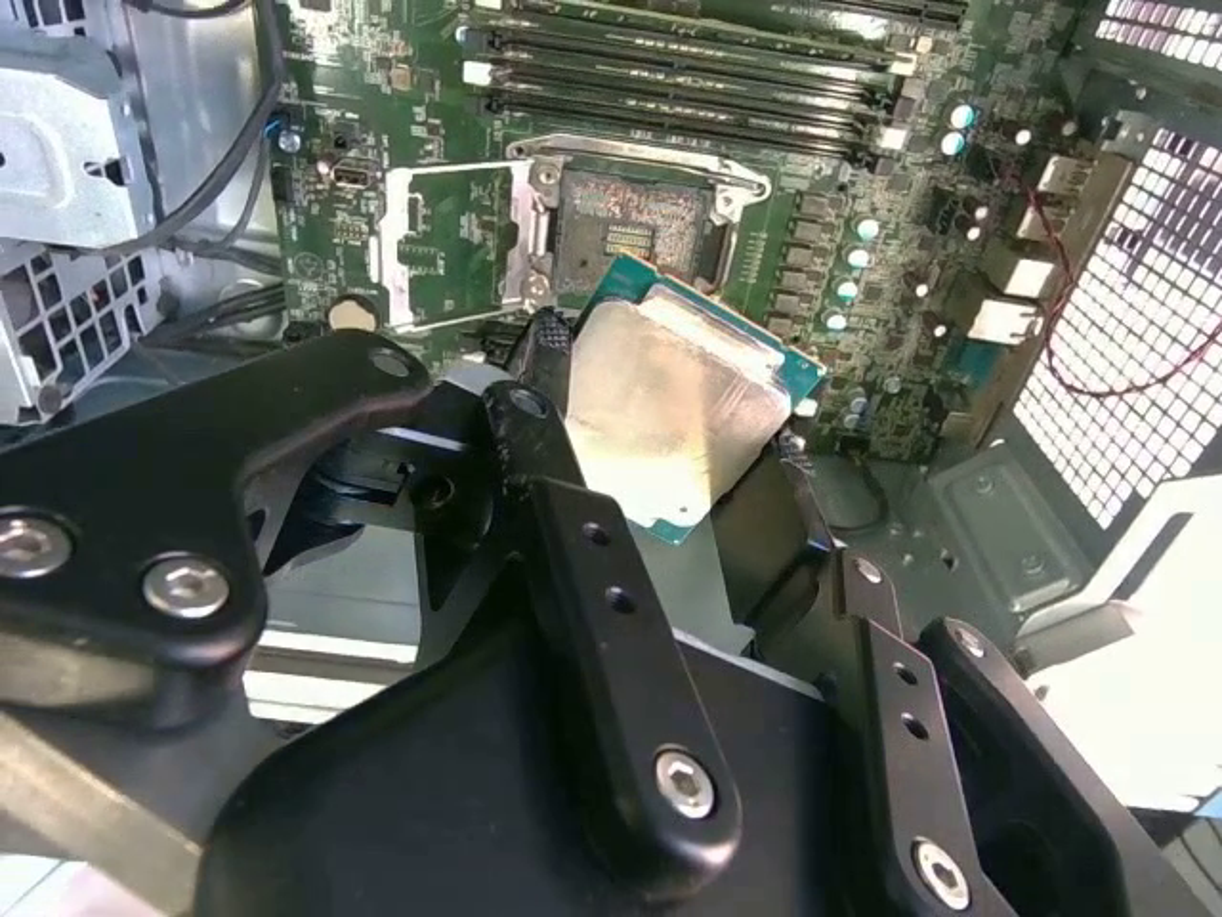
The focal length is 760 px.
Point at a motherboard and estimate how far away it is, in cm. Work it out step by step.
Position in the image: (804, 157)
Edge pixels: (281, 231), (1012, 231)
Apparent size = 1012 - 281 = 731 px
Actual size ≈ 29.1 cm
Distance = focal length × actual size / apparent size = 760 × 29.1 / 731 = 30.3 cm
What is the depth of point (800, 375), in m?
0.14
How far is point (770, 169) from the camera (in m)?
0.29
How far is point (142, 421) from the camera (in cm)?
7.3
